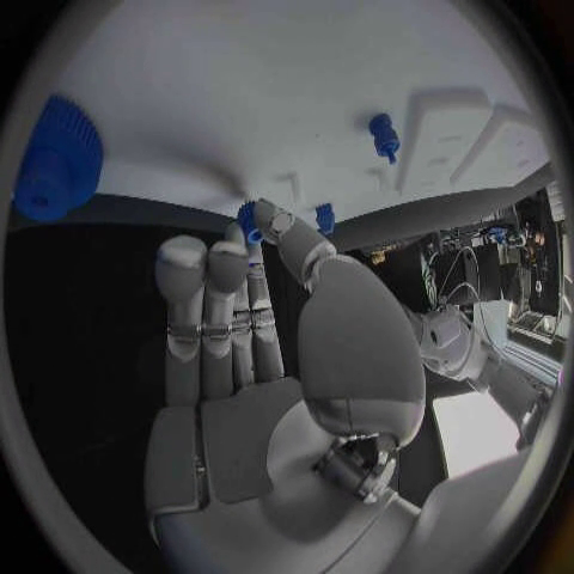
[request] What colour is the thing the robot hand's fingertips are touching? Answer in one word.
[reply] Blue
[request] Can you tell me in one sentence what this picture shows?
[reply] A fisheye wrist view shows a grey robotic hand with jointed fingers at the edge of a white surface that has several blue plastic parts on it.
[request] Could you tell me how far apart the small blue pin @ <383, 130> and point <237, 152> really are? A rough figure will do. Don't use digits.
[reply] eight centimetres
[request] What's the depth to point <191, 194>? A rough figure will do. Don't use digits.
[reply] ten centimetres
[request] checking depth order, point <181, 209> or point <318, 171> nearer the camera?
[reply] point <318, 171>
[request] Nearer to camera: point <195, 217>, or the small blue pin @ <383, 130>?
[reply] the small blue pin @ <383, 130>
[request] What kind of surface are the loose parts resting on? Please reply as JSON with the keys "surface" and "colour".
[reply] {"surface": "smooth tabletop", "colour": "white"}
